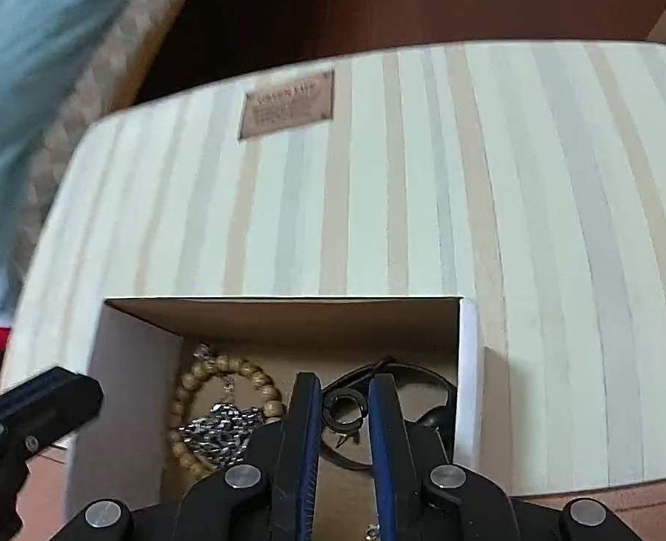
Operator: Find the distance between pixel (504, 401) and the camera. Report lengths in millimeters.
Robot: ~193 mm
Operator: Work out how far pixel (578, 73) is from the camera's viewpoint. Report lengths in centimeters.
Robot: ~24.2 cm
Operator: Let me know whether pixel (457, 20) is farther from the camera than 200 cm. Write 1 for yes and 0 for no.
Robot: 0
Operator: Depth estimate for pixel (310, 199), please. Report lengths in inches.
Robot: ~10.9 in
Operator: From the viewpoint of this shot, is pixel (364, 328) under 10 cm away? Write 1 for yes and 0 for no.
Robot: 0
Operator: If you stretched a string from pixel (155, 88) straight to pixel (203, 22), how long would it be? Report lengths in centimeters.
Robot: ~29.3 cm
